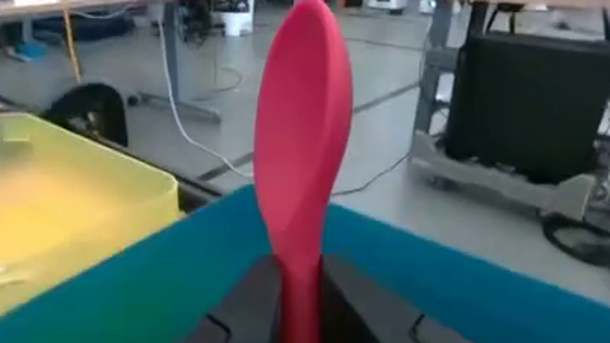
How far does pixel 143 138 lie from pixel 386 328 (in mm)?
2689

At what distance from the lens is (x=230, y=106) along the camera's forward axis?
10.371ft

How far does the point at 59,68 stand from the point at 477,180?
108.44 inches

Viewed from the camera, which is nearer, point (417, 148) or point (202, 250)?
point (202, 250)

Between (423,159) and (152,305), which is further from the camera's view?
(423,159)

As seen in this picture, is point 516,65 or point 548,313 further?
point 516,65

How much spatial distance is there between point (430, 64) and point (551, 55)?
1.780 feet

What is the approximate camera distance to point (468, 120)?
2.222m

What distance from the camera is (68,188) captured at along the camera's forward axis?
32.0cm

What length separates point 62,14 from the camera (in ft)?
6.107

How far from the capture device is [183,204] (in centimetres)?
32.3

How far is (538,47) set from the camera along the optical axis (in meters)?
2.026

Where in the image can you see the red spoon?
(301,112)

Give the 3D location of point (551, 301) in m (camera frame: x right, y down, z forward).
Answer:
(0.092, 0.049, 0.193)

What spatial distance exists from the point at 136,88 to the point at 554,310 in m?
3.208

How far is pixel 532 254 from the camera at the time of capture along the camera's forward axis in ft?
6.179

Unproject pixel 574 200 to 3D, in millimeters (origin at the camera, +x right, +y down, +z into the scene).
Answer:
(1057, 117, 2051)

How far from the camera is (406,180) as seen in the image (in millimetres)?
2371
